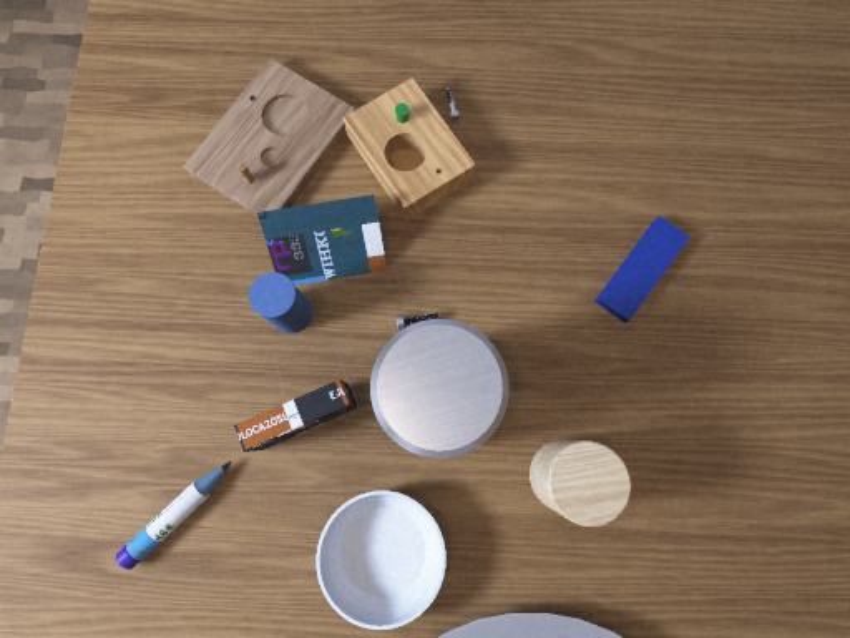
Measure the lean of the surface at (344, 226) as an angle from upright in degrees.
44
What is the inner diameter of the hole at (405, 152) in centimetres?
3.1
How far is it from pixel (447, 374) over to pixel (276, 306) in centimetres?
12.9
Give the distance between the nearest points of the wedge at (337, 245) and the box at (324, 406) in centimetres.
8.1
